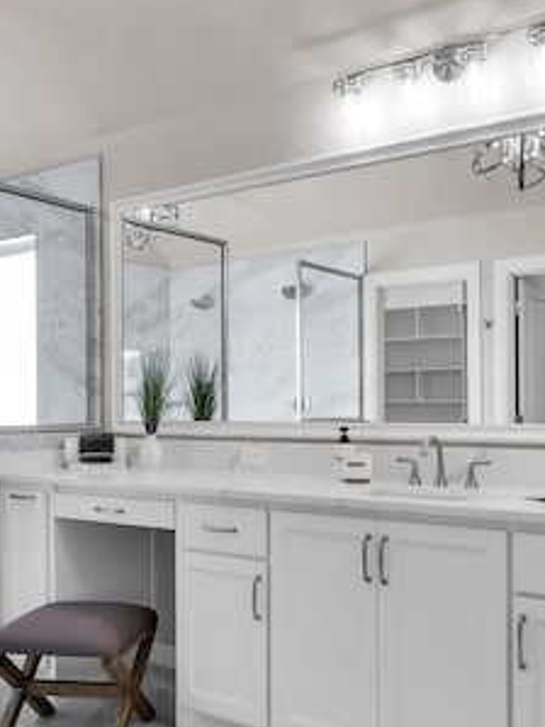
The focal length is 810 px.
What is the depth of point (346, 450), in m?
2.852
